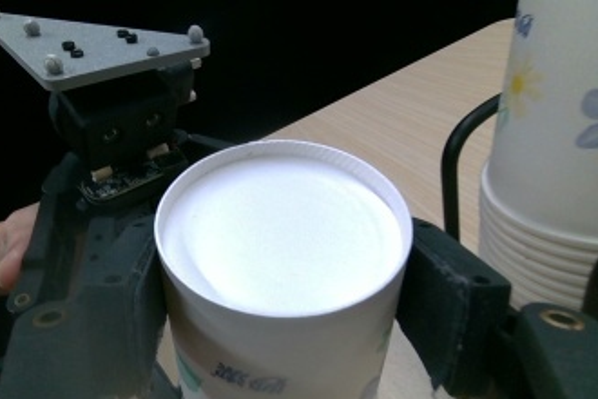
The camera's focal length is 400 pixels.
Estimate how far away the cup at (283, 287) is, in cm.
7.7
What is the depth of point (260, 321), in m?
0.068
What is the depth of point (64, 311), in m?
0.066
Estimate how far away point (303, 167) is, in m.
0.095
